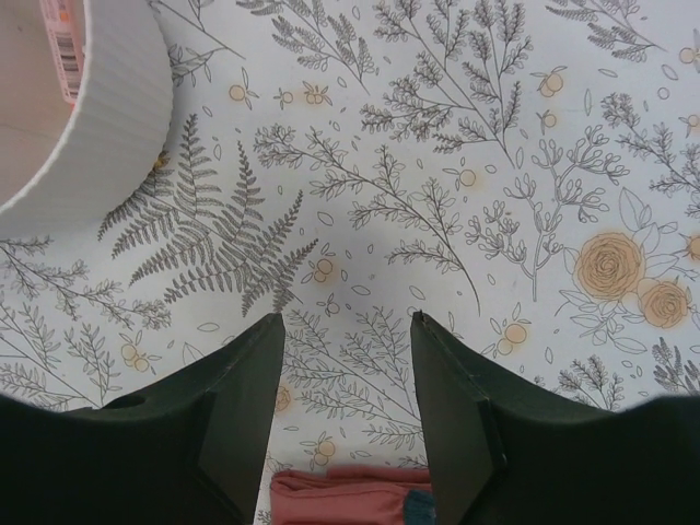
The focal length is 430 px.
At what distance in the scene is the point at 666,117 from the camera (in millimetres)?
235

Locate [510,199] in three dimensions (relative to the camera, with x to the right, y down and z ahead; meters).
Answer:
(0.089, -0.038, 0.239)

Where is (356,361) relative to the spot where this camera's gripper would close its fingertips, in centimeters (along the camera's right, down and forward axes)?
(0.5, 3.5, 10.0)

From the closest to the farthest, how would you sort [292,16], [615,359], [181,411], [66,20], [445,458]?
[181,411], [445,458], [66,20], [292,16], [615,359]

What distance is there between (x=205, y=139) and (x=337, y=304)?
11.7 centimetres

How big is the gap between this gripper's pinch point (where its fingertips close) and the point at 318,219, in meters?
0.10

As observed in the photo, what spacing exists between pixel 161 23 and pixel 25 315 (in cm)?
18.1

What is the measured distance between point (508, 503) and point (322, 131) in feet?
0.68

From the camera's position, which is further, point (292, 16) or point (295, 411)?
point (295, 411)

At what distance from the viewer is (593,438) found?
0.04 metres

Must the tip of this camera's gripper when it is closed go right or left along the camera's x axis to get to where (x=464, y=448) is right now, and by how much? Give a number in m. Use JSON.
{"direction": "right", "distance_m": 0.023}

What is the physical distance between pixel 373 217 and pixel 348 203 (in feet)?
0.05

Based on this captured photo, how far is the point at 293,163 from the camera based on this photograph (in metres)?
0.24

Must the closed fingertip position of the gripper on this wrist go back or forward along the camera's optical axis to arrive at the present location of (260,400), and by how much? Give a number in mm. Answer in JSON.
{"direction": "back", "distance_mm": 36}

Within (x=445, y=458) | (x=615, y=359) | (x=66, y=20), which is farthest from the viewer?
(x=615, y=359)

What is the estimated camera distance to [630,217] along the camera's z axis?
0.790 feet

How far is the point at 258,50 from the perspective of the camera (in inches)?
9.05

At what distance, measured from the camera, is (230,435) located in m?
0.09

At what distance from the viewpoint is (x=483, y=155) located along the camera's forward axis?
0.24 m

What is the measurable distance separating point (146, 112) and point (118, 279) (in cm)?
10.5

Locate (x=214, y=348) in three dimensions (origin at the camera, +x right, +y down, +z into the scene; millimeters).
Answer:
(-78, 47, 248)

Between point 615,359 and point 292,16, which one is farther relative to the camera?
point 615,359

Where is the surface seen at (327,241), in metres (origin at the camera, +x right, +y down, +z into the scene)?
(-0.013, -0.015, 0.241)

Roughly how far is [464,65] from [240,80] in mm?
122

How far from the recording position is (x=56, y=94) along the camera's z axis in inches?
7.38

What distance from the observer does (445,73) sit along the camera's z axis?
232 mm
